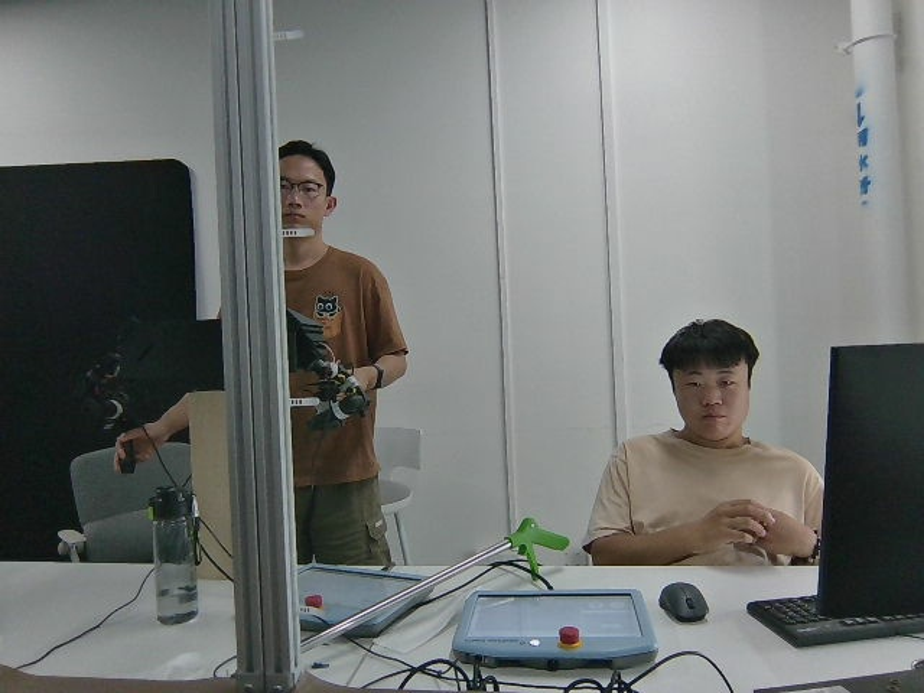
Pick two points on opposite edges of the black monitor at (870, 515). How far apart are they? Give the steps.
Actual size: about 31.3 cm
Edge pixels: (870, 345), (870, 614)
Size in the image = 614 - 345 = 269 px
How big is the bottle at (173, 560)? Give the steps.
Actual size: about 24.2 cm
Edge pixels: (169, 486), (177, 623)
Size in the image = sqrt((177 - 169)^2 + (623 - 486)^2) = 137 px
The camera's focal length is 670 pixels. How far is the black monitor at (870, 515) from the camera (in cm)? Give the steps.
Depth = focal length * actual size / size in the image = 670 * 31.3 / 269 = 78.0 cm
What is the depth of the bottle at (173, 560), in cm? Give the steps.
Depth = focal length * actual size / size in the image = 670 * 24.2 / 137 = 118.4 cm
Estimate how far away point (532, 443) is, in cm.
262.6
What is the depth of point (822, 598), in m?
0.767
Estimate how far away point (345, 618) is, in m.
1.050
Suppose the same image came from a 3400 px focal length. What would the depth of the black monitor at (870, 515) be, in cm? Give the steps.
Depth = focal length * actual size / size in the image = 3400 * 31.3 / 269 = 395.6 cm
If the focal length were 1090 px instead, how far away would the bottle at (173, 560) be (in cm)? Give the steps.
Depth = focal length * actual size / size in the image = 1090 * 24.2 / 137 = 192.5 cm
